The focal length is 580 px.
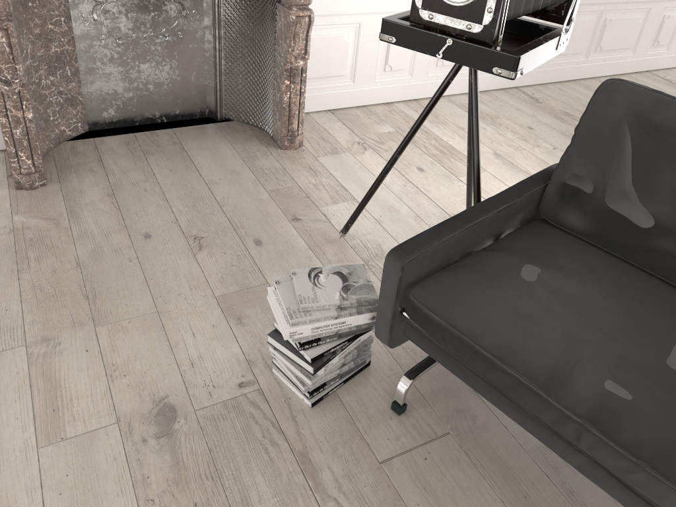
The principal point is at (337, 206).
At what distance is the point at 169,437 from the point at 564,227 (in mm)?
1407

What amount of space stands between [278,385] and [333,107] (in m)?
2.31

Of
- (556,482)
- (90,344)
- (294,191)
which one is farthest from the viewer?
(294,191)

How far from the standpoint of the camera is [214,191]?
9.46 feet

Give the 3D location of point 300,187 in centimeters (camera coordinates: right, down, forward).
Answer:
(-19, -10, 298)

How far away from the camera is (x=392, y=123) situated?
377cm

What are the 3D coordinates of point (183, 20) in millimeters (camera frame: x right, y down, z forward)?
(-859, -1036, 3239)

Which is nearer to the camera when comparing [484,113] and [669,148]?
[669,148]

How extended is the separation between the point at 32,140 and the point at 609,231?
2423 millimetres

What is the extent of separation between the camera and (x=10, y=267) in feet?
7.47

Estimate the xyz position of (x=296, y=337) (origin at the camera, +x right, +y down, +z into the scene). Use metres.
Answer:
(-0.12, 0.39, 1.72)

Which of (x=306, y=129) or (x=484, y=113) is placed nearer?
(x=306, y=129)

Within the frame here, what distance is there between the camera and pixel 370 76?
388cm

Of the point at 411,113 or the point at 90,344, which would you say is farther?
the point at 411,113

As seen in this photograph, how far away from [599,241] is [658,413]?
0.69m

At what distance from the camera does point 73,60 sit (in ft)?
10.1

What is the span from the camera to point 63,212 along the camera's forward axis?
2.61 metres

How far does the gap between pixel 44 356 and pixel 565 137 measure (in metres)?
3.25

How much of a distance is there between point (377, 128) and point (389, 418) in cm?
218

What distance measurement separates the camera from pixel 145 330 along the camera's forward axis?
2.06m

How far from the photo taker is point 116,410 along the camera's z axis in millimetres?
1773

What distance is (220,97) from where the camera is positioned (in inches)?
138

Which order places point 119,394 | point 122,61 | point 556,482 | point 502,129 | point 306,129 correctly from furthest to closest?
point 502,129 > point 306,129 > point 122,61 > point 119,394 > point 556,482
